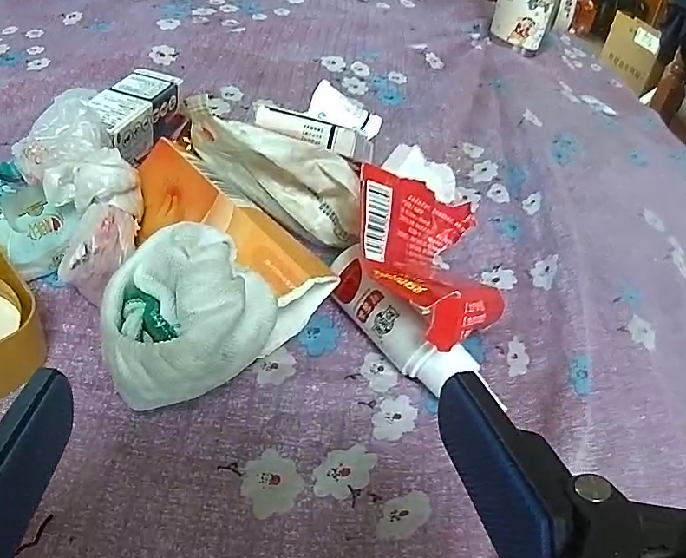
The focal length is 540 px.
- The purple flowered cloth at (x=265, y=543) — depth?
1) 17 cm
2) 30 cm
- 1) 17 cm
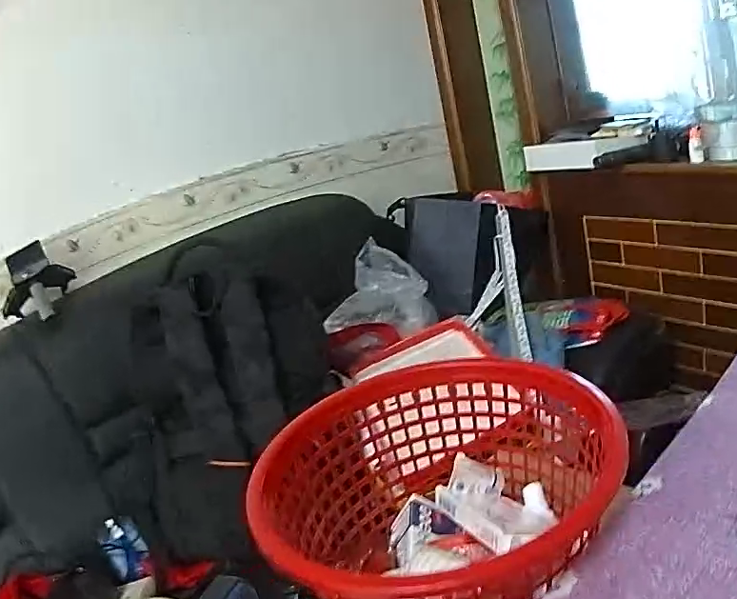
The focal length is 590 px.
- The spot at (x=483, y=129) — depth?
1) 323 cm
2) 153 cm
3) 72 cm
4) 684 cm
- 2) 153 cm
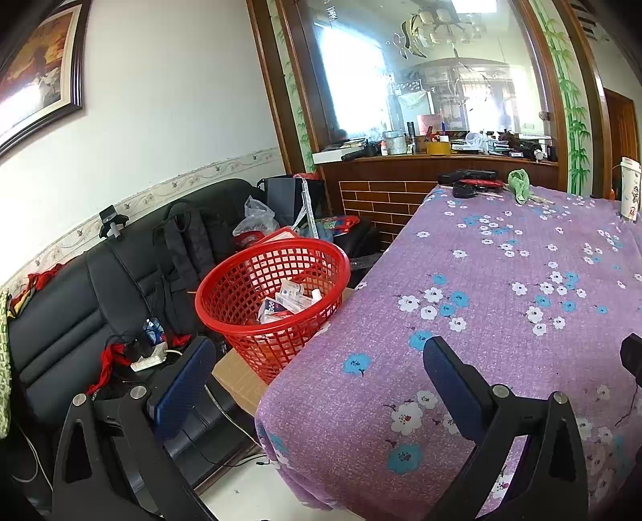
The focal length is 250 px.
- The spot at (x=294, y=370) — depth?
1) 15 cm
2) 21 cm
3) 10 cm
- 2) 21 cm
